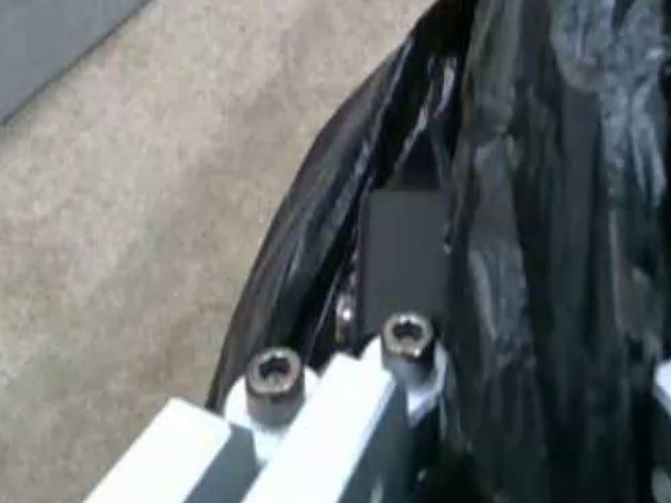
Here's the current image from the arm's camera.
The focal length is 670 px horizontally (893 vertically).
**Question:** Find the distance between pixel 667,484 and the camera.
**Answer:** 0.09 meters

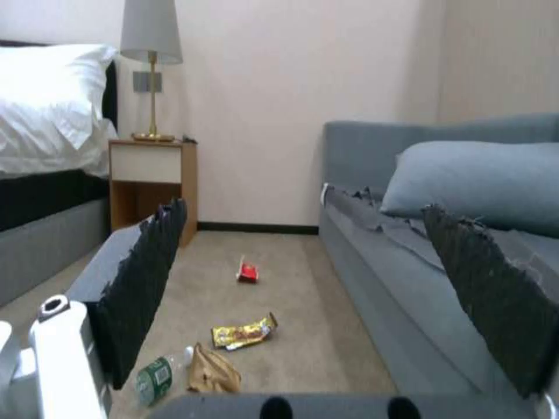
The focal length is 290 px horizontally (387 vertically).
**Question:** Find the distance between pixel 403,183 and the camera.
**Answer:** 0.87 meters

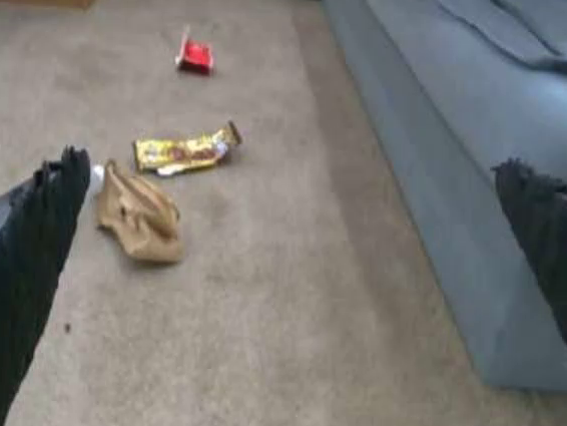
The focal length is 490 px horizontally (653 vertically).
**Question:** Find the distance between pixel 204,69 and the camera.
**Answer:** 1.25 meters

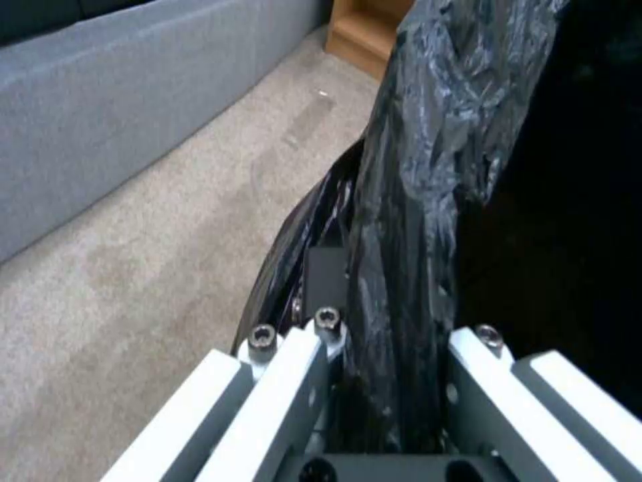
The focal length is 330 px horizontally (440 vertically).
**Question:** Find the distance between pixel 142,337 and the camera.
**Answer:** 0.40 meters

